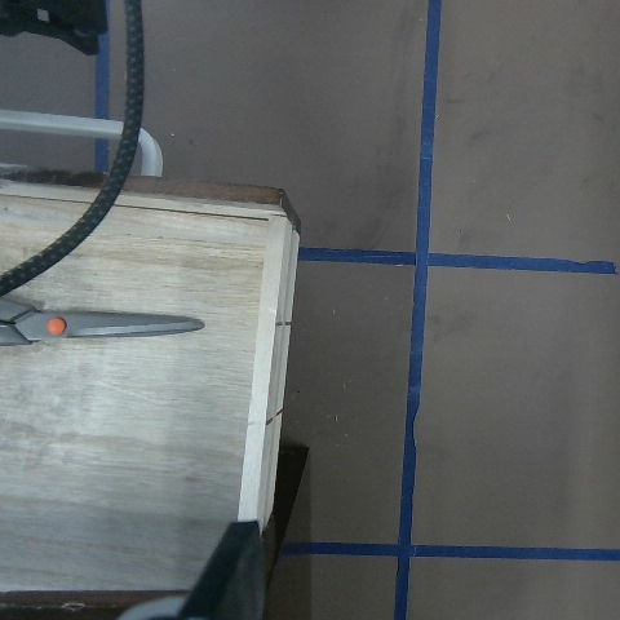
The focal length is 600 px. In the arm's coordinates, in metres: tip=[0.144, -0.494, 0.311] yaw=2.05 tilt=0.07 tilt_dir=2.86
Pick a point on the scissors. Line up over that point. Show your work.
Scissors: pixel (9, 323)
Going straight down, the gripper lands at: (394, 364)
Gap right in the image ~ -0.224 m
Gap up in the image ~ 0.046 m
Image right, in the arm's axes = (cos(yaw), sin(yaw)) = (cos(2.05), sin(2.05)) = (-0.461, 0.887)
Image up, in the arm's axes = (-sin(yaw), cos(yaw)) = (-0.887, -0.461)
Move = gap right * image right + gap up * image up = -0.224 * (-0.461, 0.887) + 0.046 * (-0.887, -0.461) = (0.062, -0.220) m
New position = tip + move = (0.144, -0.494) + (0.062, -0.220) = (0.206, -0.714) m
Distance to move = sqrt(0.062**2 + (-0.220)**2) = 0.229 m
Lined up already (within 0.02 m)? 0.229 >= 0.02, so no
